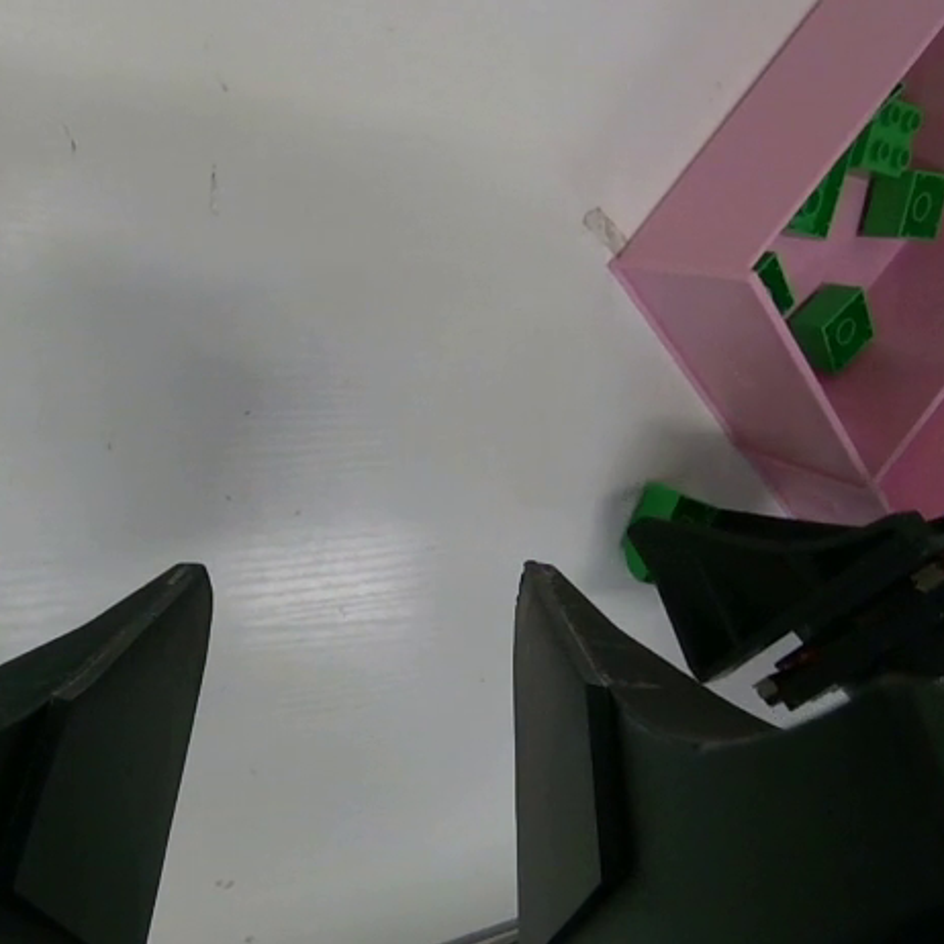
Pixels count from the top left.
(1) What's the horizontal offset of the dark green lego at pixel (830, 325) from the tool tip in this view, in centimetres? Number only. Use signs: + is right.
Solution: 23.6
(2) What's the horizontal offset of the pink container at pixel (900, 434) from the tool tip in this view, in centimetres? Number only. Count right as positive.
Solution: 25.7
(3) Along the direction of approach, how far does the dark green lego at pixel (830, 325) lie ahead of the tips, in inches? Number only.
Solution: 9.4
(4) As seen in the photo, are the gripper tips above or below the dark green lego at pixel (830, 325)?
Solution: below
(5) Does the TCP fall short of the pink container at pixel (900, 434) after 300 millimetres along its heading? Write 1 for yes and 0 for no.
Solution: 0
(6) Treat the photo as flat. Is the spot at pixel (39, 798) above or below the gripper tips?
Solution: below
